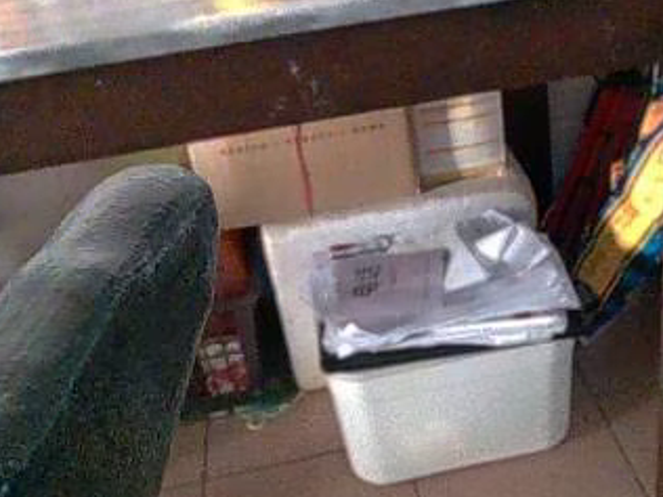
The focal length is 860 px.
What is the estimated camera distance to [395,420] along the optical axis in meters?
1.082

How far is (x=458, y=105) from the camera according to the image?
1171 mm

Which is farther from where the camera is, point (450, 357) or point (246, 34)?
point (450, 357)

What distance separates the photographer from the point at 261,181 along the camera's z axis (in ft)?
3.780

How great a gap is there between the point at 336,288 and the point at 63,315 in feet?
3.329

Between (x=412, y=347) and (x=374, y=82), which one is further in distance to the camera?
(x=412, y=347)

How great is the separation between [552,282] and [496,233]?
0.342 feet

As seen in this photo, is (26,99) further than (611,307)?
No

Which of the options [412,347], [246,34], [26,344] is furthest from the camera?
[412,347]

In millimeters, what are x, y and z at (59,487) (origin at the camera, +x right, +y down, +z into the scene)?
(-20, 18, 67)

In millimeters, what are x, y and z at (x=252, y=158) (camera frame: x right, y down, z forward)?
(-101, -121, 1134)

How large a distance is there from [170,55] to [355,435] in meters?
0.648

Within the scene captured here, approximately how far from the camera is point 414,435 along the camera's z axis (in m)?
1.102

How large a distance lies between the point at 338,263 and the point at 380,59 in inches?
21.13

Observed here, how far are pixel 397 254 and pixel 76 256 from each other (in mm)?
1041

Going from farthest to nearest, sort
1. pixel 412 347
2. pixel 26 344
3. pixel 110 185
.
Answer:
pixel 412 347, pixel 110 185, pixel 26 344

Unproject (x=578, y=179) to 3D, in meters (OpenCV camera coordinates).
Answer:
(0.393, -0.110, 1.308)

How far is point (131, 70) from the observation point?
59.6 centimetres

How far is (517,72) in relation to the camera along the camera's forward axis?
2.094 feet

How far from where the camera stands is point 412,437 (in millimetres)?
1104

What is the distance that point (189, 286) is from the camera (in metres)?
0.094

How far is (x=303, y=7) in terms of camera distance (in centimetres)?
57.5
